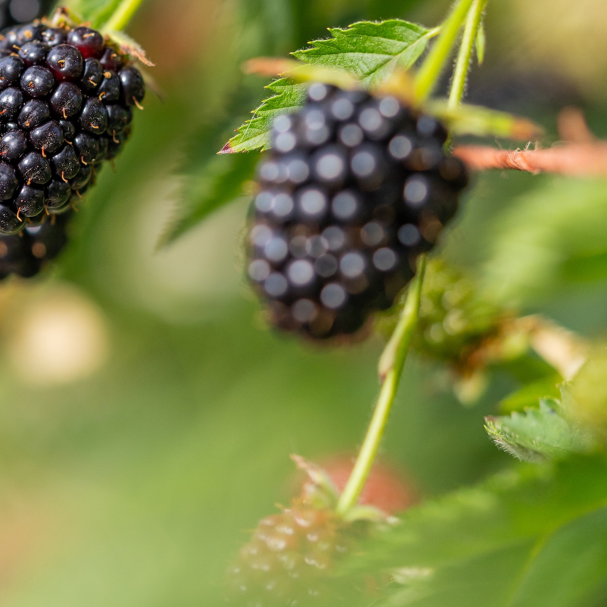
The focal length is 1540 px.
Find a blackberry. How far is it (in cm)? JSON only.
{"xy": [345, 207], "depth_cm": 14.6}
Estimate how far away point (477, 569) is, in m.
0.147
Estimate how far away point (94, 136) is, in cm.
16.4
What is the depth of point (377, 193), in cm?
14.6
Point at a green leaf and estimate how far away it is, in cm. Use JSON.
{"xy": [332, 56], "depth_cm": 15.8}
